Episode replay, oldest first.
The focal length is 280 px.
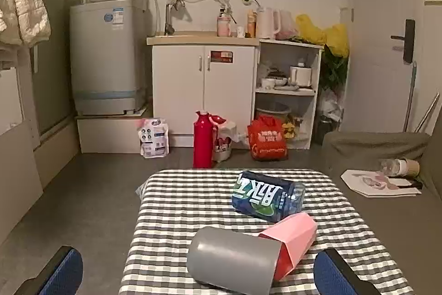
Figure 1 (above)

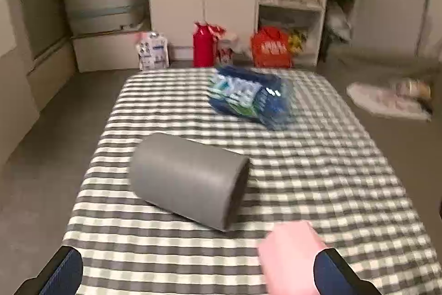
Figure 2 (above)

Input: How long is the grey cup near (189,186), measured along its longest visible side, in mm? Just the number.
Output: 118
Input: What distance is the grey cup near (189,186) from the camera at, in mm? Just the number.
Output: 236
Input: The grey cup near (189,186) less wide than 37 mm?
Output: nope
